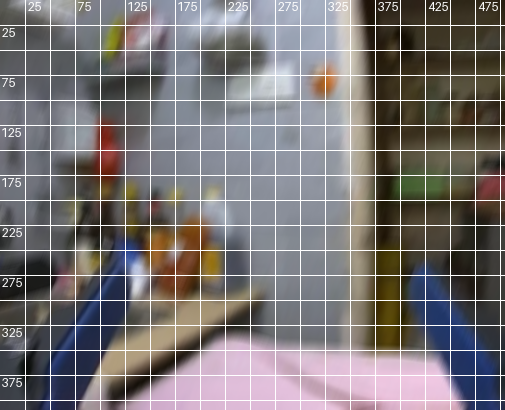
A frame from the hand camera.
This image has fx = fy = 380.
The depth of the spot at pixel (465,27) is 69.4 inches.
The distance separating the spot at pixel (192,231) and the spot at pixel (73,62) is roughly 24.7 inches.
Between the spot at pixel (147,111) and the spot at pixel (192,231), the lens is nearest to the spot at pixel (192,231).
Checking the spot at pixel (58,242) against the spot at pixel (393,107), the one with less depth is the spot at pixel (58,242).
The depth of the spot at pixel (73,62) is 39.4 inches.
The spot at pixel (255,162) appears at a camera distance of 36.7 inches.
